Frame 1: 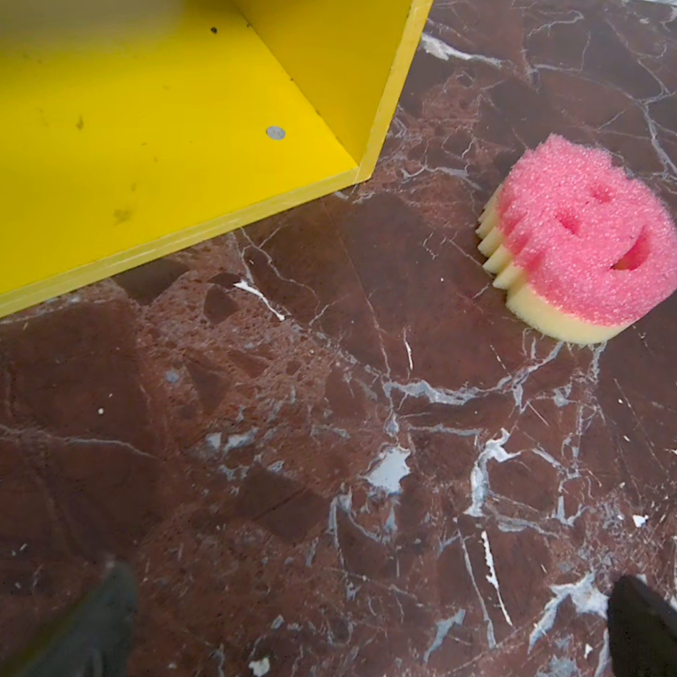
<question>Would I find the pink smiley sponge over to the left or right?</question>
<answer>Right.</answer>
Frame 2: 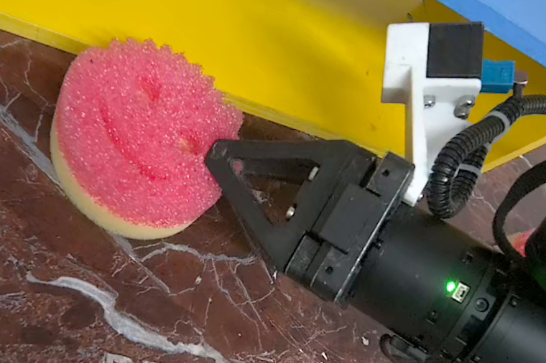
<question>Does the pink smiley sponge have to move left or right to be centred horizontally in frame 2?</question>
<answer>Right.</answer>
